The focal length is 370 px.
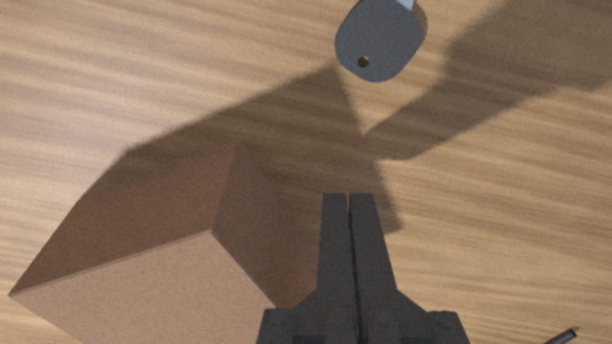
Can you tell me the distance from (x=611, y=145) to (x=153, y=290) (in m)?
0.182

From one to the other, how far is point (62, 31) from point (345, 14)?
0.093 metres

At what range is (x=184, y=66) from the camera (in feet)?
0.421

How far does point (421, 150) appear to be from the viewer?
149mm

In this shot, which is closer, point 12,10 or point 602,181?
point 12,10

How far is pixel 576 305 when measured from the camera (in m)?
0.215

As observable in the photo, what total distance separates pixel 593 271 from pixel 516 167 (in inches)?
3.73

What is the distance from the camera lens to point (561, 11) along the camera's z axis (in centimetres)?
11.6

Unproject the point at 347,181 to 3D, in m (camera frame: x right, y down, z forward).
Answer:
(0.018, 0.004, 0.159)

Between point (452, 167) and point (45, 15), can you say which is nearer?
point (45, 15)

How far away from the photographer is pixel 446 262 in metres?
0.192

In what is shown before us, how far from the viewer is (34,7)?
0.383 ft

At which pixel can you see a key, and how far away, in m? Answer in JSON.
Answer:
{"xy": [378, 38], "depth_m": 0.119}

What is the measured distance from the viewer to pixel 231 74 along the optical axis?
130 mm

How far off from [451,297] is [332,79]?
0.500ft

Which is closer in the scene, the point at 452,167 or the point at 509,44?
the point at 509,44

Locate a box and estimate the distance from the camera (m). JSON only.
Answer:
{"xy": [173, 257], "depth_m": 0.113}

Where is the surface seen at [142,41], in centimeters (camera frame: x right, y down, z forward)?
(-5.5, -4.4, 12.3)

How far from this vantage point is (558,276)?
0.652 feet
